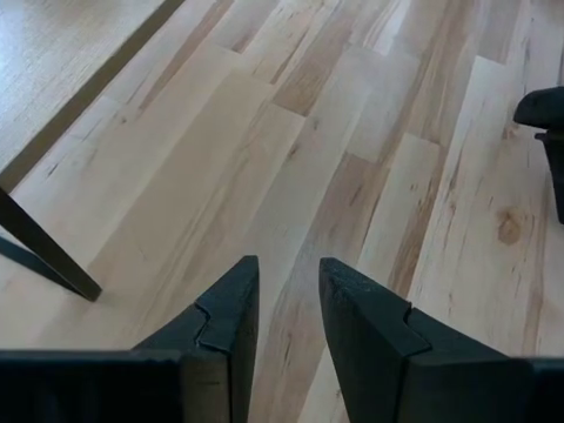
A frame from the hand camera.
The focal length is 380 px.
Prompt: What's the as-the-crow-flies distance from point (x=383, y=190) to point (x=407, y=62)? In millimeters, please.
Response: Just about 171 millimeters.

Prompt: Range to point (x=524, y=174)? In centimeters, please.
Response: The camera is 36.9 centimeters from point (x=524, y=174).

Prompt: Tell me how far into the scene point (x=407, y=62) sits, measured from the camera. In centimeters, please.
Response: Depth: 42.1 centimeters.

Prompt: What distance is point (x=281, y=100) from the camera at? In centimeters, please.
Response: I'd estimate 37.1 centimeters.

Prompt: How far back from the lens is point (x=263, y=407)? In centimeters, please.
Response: I'd say 24.5 centimeters.

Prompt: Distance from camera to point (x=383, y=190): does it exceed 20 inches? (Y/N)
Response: N

